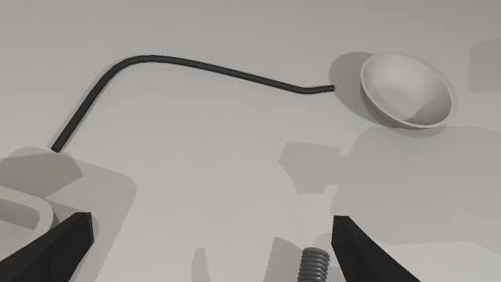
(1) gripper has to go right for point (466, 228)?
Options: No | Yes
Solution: Yes
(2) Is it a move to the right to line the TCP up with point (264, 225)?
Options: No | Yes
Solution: Yes
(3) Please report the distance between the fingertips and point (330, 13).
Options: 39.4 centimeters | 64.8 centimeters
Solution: 39.4 centimeters
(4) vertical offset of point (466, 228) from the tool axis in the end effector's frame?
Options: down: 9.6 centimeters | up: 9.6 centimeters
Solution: down: 9.6 centimeters
